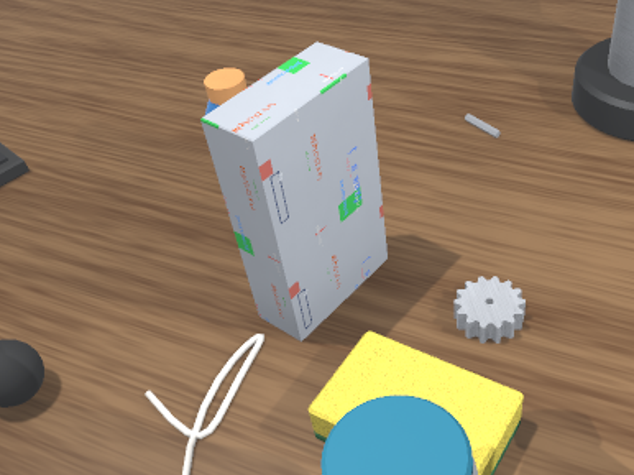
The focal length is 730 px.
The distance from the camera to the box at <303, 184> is 0.42 m.
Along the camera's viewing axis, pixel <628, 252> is 0.50 m out.
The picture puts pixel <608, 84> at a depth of 0.59 m.
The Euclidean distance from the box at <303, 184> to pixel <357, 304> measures 0.12 m.
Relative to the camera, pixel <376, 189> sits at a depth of 0.48 m.
